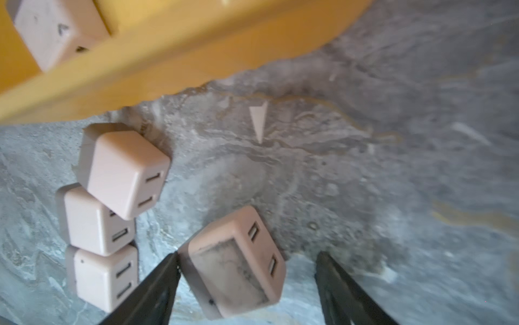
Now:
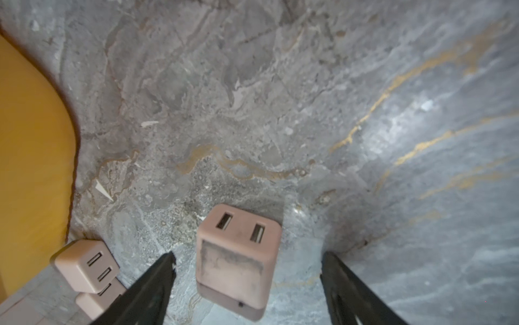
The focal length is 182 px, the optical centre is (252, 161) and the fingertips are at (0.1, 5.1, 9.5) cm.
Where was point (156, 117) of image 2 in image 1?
[495, 140]
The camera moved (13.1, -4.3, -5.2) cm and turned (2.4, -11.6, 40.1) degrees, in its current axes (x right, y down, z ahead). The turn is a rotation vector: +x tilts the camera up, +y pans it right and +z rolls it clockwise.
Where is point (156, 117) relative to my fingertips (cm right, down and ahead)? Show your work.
In image 1: (495, 140)
Lens distortion: small
With the camera's turn undone = (495, 140) rotated by (-2.4, 11.6, -40.1) degrees = (519, -72)
Parallax in x = 519 - 156 = 363 px
Pixels from centre = 519 - 252 = 267 px
Depth = (focal length * move right - pixels from centre * move ahead) / parallax = (182 * 13.1 - 267 * (-5.2)) / 363 = (2384.2 - (-1388.4)) / 363 = 3772.6 / 363 = 10.4 cm
Right of the camera: about -5.5 cm
Down from the camera: about -2.3 cm
From the fingertips = (right, down, depth) - fingertips = (-5.5, -2.3, 10.4) - (0.1, 5.1, 9.5) = (-5.6, -7.4, 0.9) cm
Between the fingers? no
